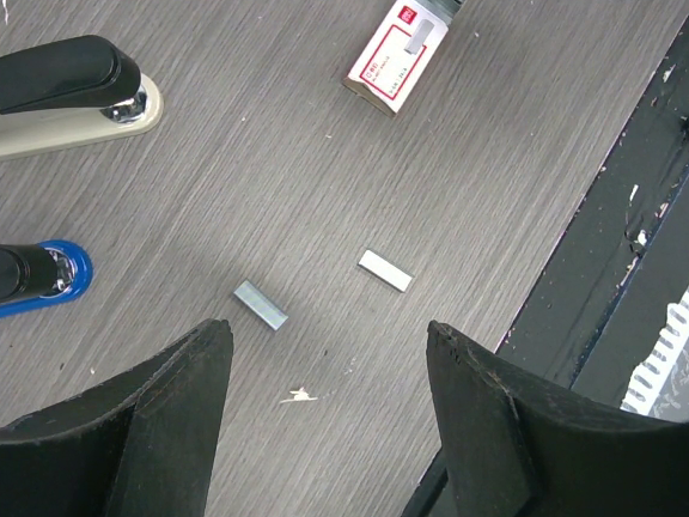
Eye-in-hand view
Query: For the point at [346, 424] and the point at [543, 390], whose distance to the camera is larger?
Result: point at [346, 424]
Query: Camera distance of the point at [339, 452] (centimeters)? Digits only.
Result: 29.9
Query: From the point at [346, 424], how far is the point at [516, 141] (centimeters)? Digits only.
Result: 22.4
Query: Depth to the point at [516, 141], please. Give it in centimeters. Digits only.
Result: 32.9
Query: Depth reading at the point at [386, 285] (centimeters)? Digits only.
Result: 30.9
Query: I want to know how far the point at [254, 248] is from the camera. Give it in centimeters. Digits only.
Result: 29.3
